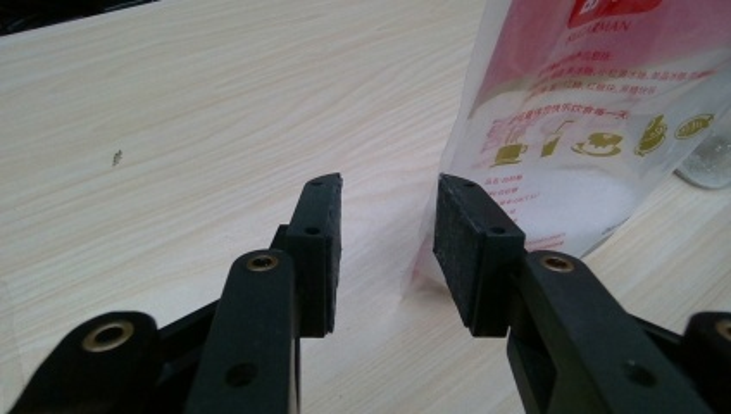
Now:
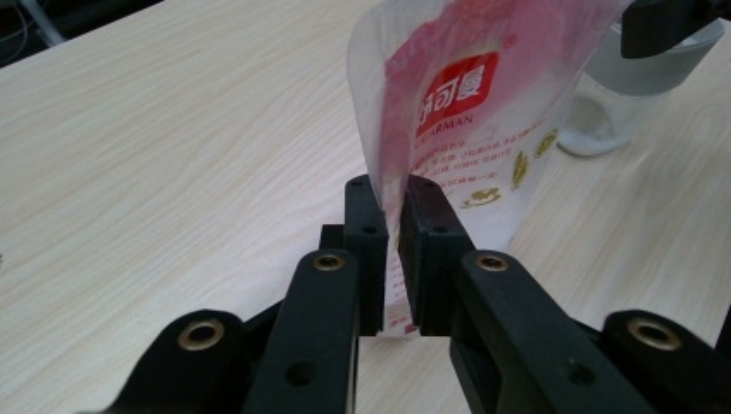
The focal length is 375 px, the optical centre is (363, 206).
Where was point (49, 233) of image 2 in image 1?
[162, 142]
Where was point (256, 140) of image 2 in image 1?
[360, 101]
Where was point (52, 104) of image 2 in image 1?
[183, 37]
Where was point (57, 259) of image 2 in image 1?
[165, 166]
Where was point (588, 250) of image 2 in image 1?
[701, 278]
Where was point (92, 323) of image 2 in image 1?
[185, 227]
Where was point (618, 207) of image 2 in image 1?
out of view
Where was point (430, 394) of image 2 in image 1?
[504, 376]
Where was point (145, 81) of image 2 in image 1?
[266, 33]
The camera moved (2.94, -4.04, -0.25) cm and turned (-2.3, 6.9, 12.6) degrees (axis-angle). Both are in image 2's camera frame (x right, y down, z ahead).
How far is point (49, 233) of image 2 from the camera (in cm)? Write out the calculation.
Same point in image 1: (162, 142)
Lens distortion: small
Without the rotation = (162, 142) rotated by (2.3, -6.9, -12.6) degrees = (86, 175)
Shift in y = 175 - 233 = -58 px
Pixels from centre = 175 - 206 = -31 px
Depth = (focal length * move down - pixels from centre * move ahead) / shift = (375 * (-4.04) - (-31) * (-0.25)) / (-58) = (-1515 - 7.75) / (-58) = -1522.75 / (-58) = 26.3 cm
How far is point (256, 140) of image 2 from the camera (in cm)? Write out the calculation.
Same point in image 1: (360, 101)
Lens distortion: small
Without the rotation = (360, 101) rotated by (2.3, -6.9, -12.6) degrees = (289, 92)
Shift in y = 92 - 140 = -48 px
Pixels from centre = 92 - 206 = -114 px
Depth = (focal length * move down - pixels from centre * move ahead) / shift = (375 * (-4.04) - (-114) * (-0.25)) / (-48) = (-1515 - 28.5) / (-48) = -1543.5 / (-48) = 32.2 cm
